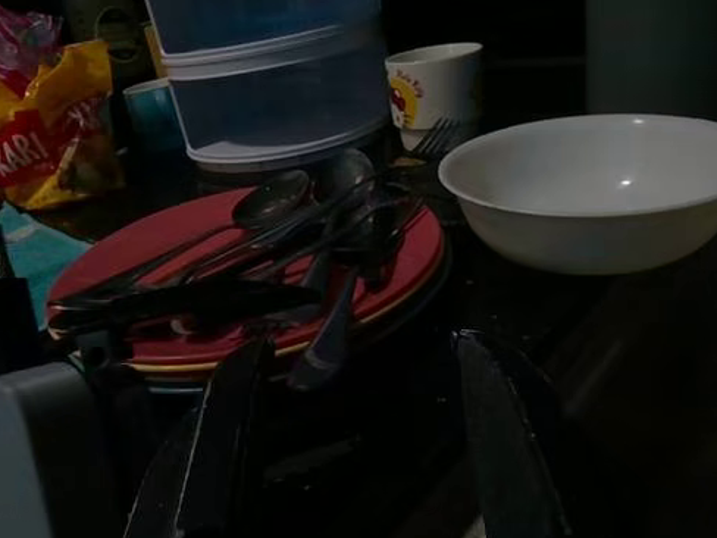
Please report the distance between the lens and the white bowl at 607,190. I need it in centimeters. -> 36.7
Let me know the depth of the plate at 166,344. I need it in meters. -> 0.251
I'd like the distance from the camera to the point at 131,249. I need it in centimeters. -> 37.4
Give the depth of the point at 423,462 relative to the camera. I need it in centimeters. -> 21.7
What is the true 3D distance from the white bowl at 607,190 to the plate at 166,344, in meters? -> 0.271
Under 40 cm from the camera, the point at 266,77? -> No
